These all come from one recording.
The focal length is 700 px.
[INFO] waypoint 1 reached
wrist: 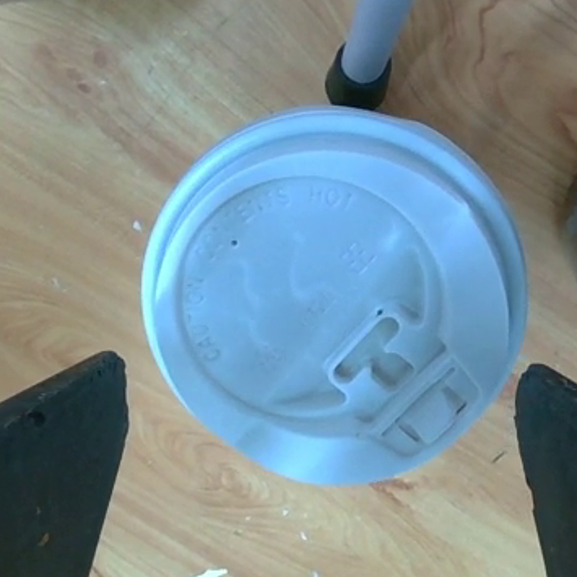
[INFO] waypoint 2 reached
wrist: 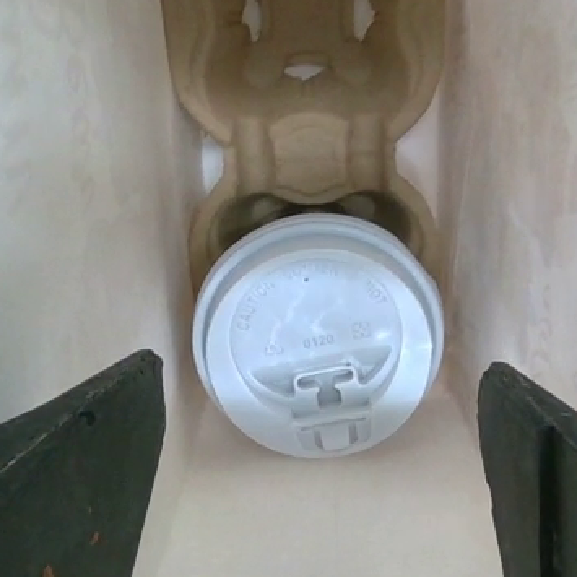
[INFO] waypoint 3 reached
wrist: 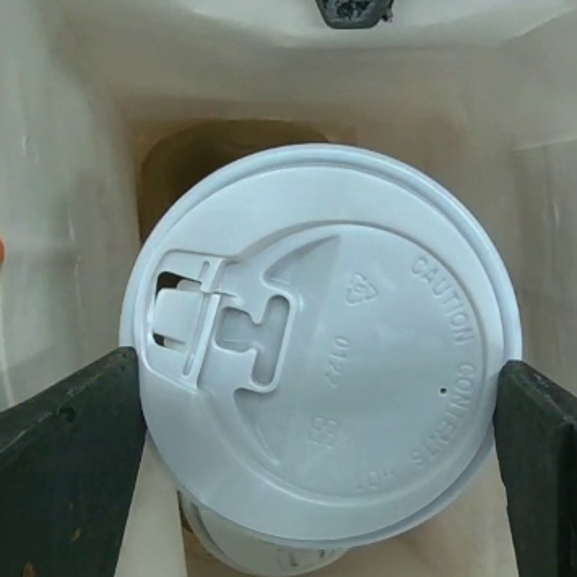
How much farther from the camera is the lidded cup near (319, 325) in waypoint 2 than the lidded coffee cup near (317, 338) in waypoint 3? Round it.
10 centimetres.

